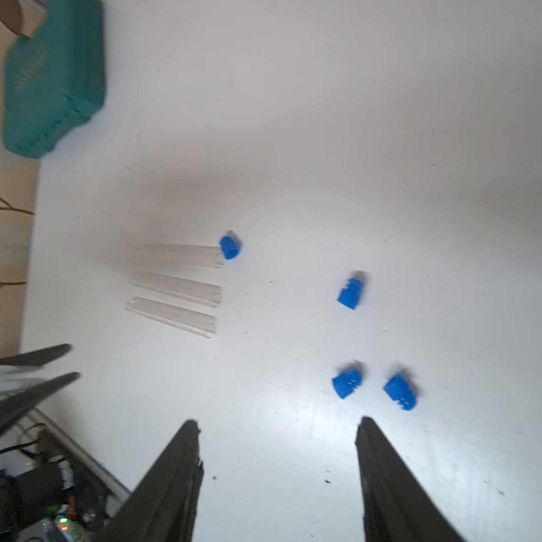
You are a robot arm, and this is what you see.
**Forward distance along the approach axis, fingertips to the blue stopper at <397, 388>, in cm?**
9.1cm

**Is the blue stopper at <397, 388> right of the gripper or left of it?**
right

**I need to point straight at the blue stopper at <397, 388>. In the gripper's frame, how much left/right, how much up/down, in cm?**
right 8.6cm and down 7.7cm

